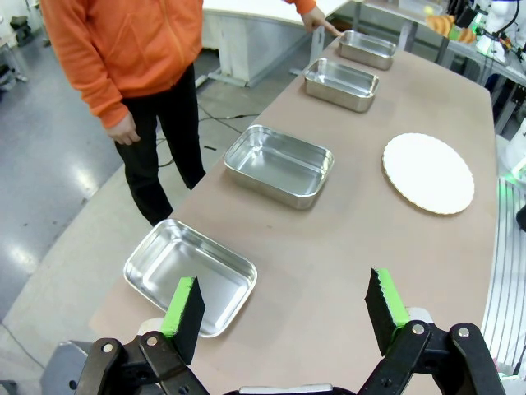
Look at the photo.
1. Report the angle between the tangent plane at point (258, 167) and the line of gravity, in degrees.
Around 83 deg.
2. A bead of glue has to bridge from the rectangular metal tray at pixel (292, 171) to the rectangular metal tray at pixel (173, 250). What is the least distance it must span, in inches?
Around 5.0 inches.
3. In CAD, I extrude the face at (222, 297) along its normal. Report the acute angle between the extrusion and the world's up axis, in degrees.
Around 2 deg.
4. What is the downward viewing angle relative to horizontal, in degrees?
Around 54 deg.
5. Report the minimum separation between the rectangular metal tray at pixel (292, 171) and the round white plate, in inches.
Around 4.7 inches.
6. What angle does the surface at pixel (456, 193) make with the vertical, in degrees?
Around 82 deg.
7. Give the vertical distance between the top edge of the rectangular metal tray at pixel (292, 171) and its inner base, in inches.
Around 1.8 inches.
